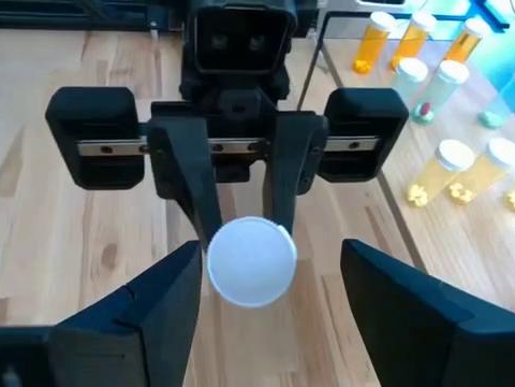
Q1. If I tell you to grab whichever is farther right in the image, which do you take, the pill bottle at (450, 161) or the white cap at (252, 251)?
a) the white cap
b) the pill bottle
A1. b

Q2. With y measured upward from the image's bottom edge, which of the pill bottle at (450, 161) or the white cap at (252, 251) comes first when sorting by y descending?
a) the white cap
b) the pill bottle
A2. b

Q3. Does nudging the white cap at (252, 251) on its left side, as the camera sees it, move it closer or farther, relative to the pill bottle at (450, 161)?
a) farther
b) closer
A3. b

